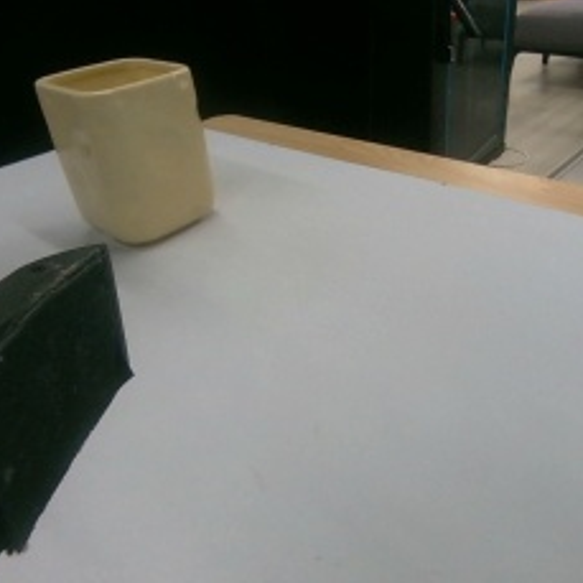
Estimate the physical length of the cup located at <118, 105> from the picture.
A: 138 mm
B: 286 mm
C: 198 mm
A: 138 mm
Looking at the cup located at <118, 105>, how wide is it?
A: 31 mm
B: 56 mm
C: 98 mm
C: 98 mm
